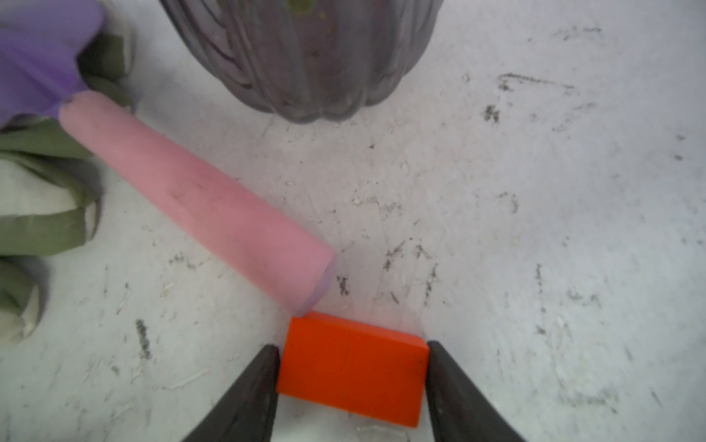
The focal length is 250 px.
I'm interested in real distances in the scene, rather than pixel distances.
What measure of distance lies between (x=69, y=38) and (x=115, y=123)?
0.136 ft

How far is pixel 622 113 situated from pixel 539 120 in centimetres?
3.6

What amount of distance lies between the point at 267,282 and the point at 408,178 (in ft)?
0.224

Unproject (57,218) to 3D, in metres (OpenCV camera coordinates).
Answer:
(-0.115, 0.002, 0.097)

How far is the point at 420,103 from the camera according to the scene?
112 millimetres

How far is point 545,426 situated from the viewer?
9.4 cm

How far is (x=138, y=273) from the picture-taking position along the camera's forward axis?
105mm

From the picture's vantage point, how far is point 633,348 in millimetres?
97

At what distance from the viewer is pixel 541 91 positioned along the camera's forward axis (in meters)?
0.111

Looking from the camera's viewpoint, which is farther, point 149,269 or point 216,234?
point 149,269

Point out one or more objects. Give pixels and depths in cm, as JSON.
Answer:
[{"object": "red block", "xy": [351, 378], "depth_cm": 8.6}]

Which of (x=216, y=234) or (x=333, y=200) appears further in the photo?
(x=333, y=200)

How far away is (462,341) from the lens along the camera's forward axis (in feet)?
0.323

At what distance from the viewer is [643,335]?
97mm

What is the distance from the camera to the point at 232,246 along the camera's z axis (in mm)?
80

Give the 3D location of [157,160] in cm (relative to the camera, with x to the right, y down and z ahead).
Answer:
(-6.2, -1.6, 8.1)

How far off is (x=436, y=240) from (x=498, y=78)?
0.075m
